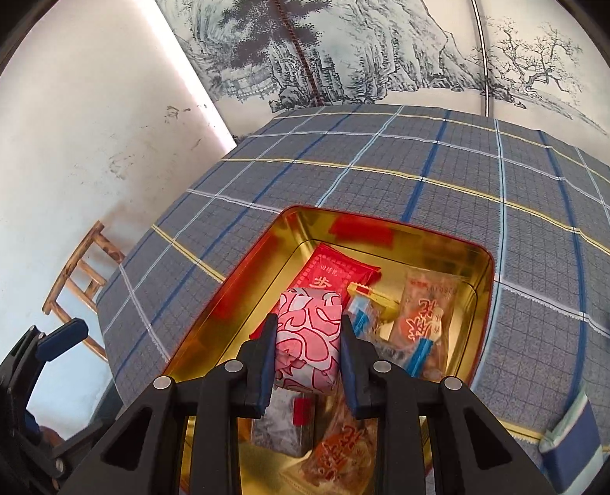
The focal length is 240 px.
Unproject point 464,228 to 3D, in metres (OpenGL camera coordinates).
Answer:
(0.154, 0.020, -0.195)

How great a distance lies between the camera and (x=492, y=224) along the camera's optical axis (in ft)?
0.608

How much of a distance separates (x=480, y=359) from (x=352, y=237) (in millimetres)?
147

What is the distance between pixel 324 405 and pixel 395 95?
0.688 meters

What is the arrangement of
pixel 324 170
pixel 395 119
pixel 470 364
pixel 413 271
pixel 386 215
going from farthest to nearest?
pixel 395 119, pixel 324 170, pixel 386 215, pixel 413 271, pixel 470 364

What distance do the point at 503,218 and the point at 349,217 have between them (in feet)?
0.563

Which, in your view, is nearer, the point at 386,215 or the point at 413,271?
the point at 413,271

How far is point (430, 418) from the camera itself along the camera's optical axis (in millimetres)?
60

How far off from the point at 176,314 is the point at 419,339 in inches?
9.87

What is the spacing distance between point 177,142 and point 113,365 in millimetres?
934

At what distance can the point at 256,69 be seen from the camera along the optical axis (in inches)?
24.69

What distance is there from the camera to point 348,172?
1.019ft

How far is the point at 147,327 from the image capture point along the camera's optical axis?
0.800 feet

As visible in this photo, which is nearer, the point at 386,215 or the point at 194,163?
the point at 386,215

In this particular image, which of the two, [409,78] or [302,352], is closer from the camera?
[302,352]

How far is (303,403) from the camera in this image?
122mm

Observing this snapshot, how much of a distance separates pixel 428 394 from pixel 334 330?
0.053 metres

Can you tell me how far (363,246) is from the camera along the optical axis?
20.8 cm

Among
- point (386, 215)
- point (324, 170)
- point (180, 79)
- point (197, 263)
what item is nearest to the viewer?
point (386, 215)

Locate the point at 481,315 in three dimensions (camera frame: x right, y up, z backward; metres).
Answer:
(0.105, -0.039, -0.109)

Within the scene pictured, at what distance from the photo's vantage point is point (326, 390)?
0.093m

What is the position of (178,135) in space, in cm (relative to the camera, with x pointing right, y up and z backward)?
(-54.6, 49.1, -85.3)

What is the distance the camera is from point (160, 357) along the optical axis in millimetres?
209
